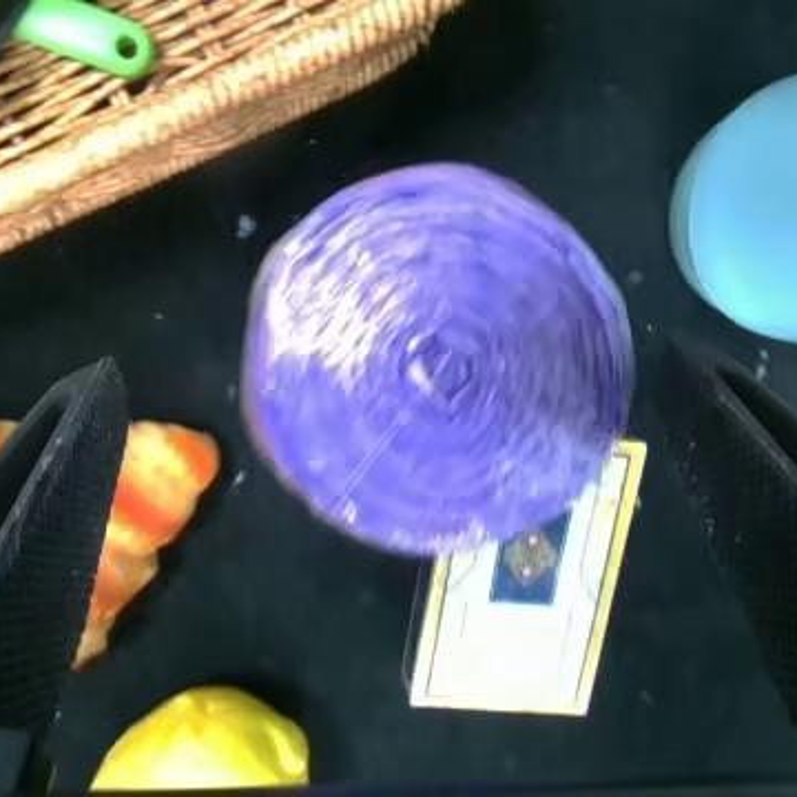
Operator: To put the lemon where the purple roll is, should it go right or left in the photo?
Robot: right
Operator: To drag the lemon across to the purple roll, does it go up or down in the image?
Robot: up
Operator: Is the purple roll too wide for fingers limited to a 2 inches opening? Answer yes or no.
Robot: yes
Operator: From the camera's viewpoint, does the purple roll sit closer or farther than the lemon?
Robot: closer
